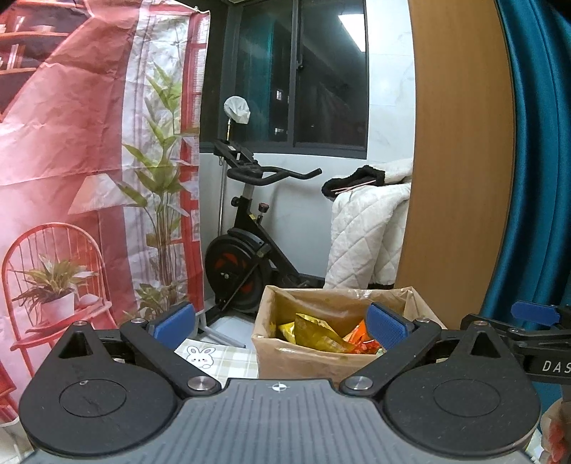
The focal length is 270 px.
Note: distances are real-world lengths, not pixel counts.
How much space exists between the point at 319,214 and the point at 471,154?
901 mm

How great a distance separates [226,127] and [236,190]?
470 millimetres

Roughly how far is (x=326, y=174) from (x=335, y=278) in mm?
611

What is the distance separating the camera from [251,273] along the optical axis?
4.501ft

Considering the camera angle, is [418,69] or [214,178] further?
[214,178]

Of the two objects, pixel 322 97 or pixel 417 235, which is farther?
pixel 322 97

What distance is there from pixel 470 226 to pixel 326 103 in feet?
3.590

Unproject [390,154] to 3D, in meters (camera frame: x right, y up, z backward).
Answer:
(0.509, 0.408, -1.160)

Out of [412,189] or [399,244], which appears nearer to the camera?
[412,189]

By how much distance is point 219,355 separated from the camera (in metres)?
0.568

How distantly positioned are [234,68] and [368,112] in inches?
39.83

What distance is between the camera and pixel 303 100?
1.416 m

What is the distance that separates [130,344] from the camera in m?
0.074

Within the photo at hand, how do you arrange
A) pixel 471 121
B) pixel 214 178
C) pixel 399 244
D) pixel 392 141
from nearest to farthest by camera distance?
pixel 471 121, pixel 399 244, pixel 392 141, pixel 214 178

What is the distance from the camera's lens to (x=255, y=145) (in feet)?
5.249

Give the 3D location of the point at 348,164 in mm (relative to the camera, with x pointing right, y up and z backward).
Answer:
(323, 375, -1268)

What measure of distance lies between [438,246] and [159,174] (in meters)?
0.982

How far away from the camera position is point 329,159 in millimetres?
1312

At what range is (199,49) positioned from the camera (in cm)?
82.6

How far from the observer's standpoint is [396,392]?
2.08 inches

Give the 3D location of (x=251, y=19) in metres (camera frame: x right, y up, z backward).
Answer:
(-0.238, 1.602, -1.431)

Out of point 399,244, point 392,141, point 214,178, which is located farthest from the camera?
point 214,178

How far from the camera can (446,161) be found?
0.595m
